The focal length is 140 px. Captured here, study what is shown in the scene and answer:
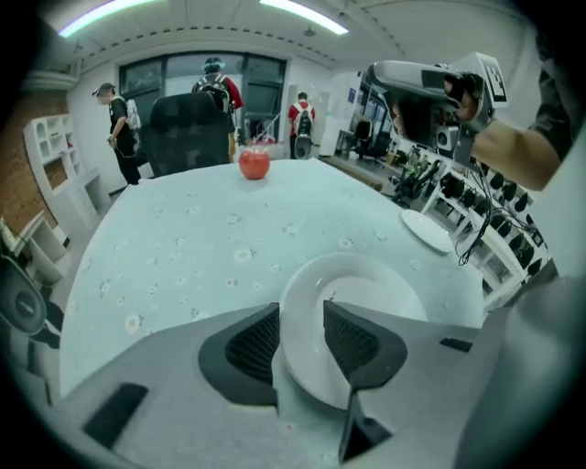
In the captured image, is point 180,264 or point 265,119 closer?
point 180,264

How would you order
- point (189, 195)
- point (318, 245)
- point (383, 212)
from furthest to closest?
1. point (383, 212)
2. point (189, 195)
3. point (318, 245)

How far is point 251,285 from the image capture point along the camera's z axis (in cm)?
13.9

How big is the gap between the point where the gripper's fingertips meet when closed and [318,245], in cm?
9.5

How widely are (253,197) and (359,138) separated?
5547 millimetres

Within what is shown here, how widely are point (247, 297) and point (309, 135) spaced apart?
290.8 centimetres

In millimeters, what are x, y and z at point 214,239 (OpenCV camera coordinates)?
(-117, 7, 175)

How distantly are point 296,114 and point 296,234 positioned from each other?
2828 millimetres

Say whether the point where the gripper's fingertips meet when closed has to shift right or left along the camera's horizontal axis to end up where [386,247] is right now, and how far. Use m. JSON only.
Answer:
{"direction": "right", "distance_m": 0.143}

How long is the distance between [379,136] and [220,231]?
5.73 meters

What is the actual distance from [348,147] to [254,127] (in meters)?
3.11

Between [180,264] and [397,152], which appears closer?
[180,264]

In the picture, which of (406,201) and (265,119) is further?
(265,119)

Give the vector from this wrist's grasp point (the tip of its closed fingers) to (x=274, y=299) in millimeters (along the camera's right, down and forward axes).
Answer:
(-33, 12, 21)

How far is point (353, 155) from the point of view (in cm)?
372.5

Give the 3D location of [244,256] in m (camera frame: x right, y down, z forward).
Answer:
(-0.067, 0.026, 0.165)

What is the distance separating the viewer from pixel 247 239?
185 millimetres

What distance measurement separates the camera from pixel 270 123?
2.88 meters

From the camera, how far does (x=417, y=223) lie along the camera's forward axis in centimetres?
29.0

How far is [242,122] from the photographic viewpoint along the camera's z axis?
98.81 inches

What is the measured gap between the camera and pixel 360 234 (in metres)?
0.23

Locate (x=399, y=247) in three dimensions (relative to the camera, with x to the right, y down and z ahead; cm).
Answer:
(18.3, 2.4, 21.9)

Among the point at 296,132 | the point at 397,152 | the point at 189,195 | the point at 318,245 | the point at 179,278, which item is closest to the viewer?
the point at 179,278

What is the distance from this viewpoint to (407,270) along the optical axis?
0.596ft

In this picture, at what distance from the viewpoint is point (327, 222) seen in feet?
0.79

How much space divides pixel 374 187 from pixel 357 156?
6.195ft
